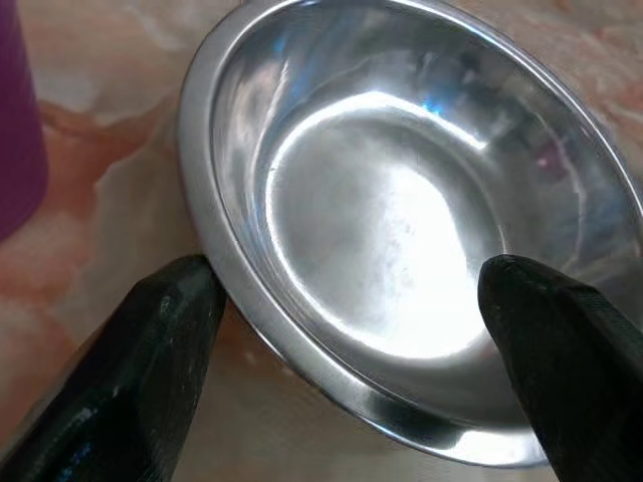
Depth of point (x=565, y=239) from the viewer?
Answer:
~0.172 m
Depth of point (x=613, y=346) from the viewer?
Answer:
~0.061 m
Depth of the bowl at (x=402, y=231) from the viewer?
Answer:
~0.167 m
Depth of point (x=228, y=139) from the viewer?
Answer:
~0.124 m
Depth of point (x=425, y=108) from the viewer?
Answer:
~0.185 m
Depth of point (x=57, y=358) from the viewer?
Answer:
~0.110 m
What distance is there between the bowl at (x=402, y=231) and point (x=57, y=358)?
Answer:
~0.125 m
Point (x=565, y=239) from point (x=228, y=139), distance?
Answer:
~0.144 m
